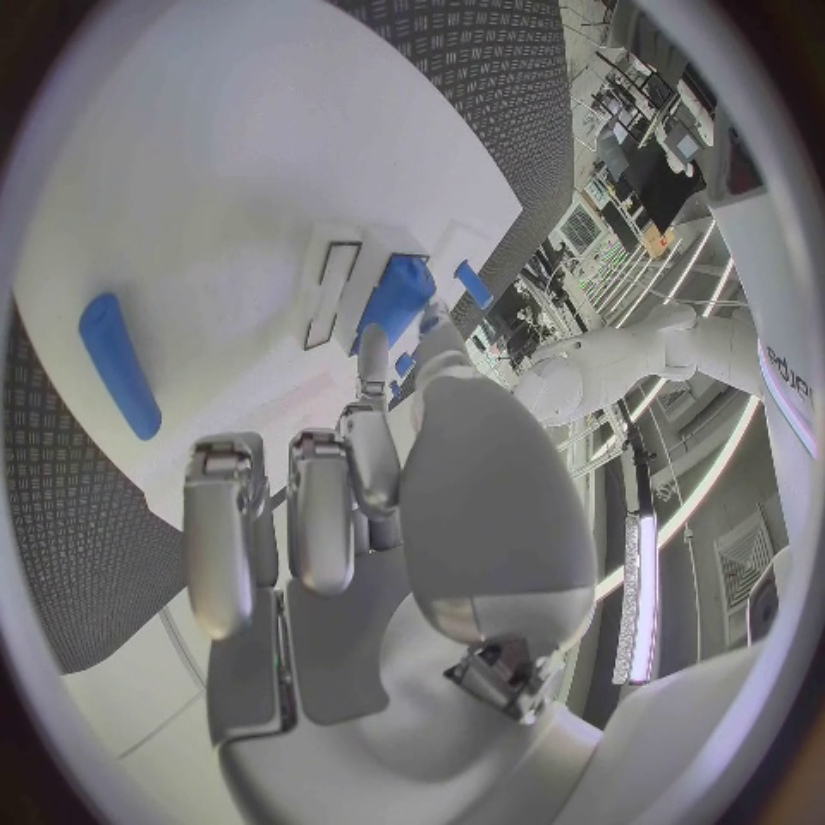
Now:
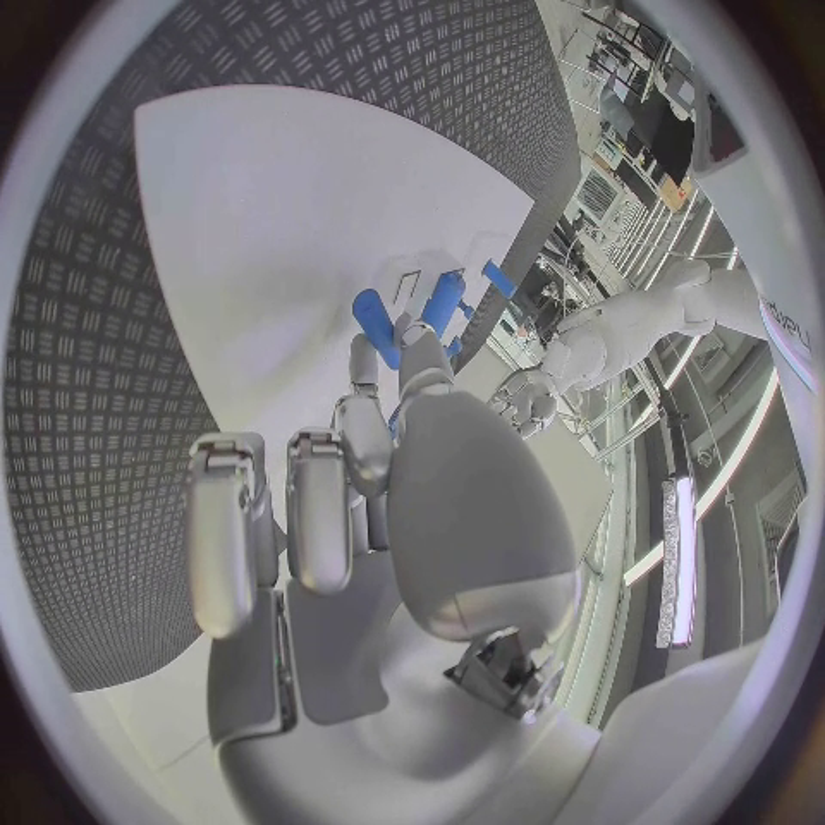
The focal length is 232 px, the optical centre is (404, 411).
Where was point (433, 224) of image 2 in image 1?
[391, 187]
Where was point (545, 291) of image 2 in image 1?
[520, 314]
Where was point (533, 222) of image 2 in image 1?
[518, 233]
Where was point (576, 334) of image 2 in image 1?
[552, 366]
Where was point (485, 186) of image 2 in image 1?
[468, 162]
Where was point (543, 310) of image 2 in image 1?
[516, 332]
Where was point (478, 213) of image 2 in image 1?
[456, 196]
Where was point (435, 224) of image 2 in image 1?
[394, 188]
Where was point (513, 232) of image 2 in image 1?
[495, 237]
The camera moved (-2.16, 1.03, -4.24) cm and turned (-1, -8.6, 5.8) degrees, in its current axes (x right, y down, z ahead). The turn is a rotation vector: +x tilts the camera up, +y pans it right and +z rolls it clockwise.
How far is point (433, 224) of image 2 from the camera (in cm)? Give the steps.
Match in image 1: (391, 187)
Lens distortion: too large to triangulate
Depth by eye ≈ 13.8 cm
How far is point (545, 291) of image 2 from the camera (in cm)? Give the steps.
Match in image 1: (520, 314)
Lens distortion: too large to triangulate
Depth by eye ≈ 140.2 cm
